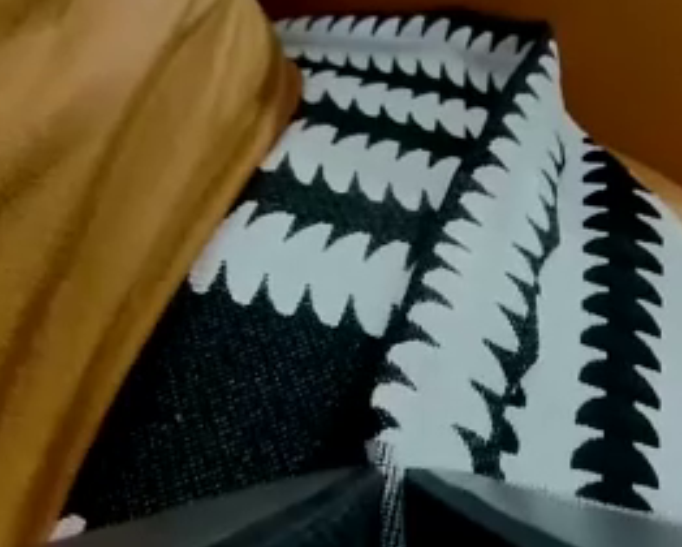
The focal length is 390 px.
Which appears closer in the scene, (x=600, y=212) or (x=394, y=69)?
(x=600, y=212)

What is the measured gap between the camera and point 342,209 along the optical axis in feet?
0.508

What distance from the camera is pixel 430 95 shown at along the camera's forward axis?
0.638 ft

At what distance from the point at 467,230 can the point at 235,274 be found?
8.4 centimetres

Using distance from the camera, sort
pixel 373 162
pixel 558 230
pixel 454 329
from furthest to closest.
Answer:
pixel 373 162
pixel 558 230
pixel 454 329

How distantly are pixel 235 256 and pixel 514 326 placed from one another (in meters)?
0.103

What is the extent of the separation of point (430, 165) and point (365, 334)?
86 mm

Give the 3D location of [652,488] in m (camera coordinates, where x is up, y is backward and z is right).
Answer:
(-0.075, -0.100, 0.105)

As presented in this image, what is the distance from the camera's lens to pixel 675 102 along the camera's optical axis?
200 millimetres

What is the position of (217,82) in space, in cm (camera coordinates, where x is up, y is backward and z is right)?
(7.3, -14.1, -4.8)

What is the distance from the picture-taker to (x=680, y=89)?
193mm

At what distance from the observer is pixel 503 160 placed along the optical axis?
0.145 meters

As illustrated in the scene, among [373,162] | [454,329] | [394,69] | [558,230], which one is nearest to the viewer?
[454,329]

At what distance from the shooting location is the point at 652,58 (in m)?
0.189

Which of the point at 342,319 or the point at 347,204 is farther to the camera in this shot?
the point at 347,204

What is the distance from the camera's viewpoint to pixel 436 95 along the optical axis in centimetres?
19.4

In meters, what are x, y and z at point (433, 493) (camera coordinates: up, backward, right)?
(-0.054, -0.086, 0.022)

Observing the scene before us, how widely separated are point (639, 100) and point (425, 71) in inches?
6.09

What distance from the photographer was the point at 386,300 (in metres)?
0.134

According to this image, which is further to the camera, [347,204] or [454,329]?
[347,204]

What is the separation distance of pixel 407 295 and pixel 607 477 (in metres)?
0.092

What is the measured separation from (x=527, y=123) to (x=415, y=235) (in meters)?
0.072

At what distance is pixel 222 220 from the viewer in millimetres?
148
